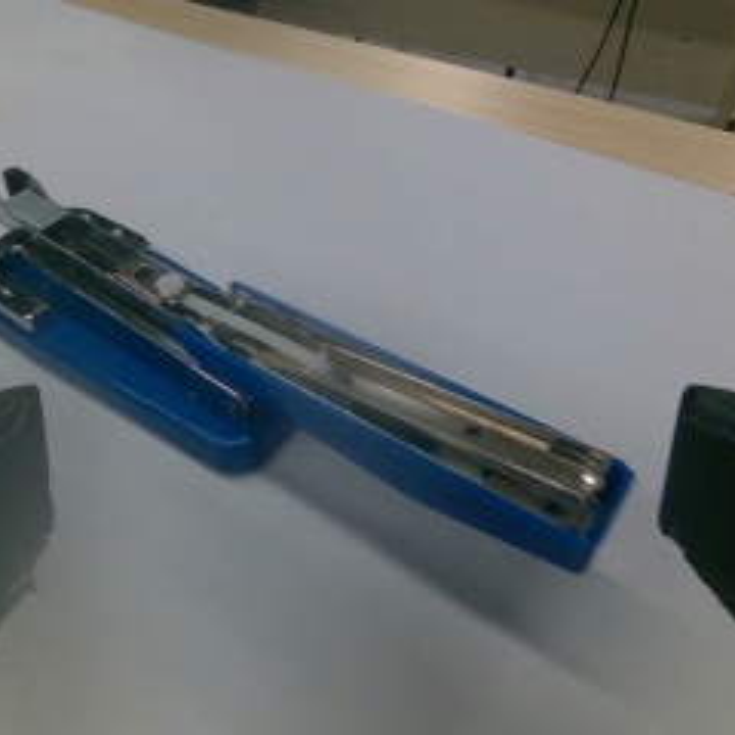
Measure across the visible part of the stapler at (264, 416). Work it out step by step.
Real span ≈ 4.7 cm
Edges: (237, 473), (313, 316)
Span in the image = sqrt((313 - 237)^2 + (473 - 316)^2) = 174 px
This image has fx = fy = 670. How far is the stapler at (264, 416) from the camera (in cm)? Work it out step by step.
Depth = focal length * real span / span in the image = 670 * 4.7 / 174 = 18.1 cm
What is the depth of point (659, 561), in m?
0.16
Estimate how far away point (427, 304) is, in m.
0.23
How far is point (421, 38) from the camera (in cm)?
138.7
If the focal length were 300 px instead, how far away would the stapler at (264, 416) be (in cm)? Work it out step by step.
Depth = focal length * real span / span in the image = 300 * 4.7 / 174 = 8.1 cm
